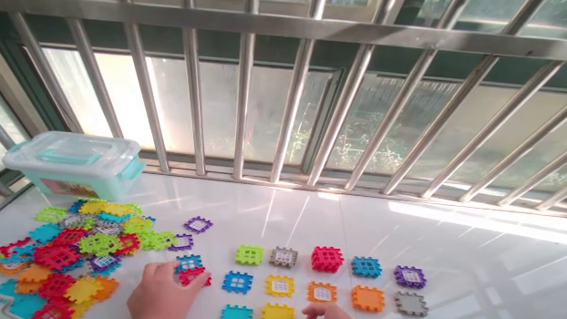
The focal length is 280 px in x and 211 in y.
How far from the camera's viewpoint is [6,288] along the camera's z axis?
37.2 cm

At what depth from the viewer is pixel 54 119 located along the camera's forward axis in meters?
0.744

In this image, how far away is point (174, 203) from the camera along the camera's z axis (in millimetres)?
733

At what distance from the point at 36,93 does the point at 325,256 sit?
823 millimetres

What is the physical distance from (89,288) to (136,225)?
0.613ft

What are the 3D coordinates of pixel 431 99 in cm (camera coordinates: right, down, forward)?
(32.5, -16.3, 75.9)

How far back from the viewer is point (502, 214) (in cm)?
84.5

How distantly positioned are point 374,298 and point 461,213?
51.1 cm

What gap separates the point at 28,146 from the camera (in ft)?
1.980

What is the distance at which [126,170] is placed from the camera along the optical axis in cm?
60.0

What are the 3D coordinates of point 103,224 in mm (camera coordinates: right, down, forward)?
(-373, 168, 524)

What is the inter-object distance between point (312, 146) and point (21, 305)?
2.413 ft

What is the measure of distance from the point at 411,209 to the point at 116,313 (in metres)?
0.783

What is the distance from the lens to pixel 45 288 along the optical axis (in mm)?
374

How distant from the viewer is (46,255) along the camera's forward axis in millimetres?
427

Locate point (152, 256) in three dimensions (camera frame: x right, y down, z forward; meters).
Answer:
(-0.254, 0.241, 0.480)

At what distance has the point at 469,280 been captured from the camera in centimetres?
108.0

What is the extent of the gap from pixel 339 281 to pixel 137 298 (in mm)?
362
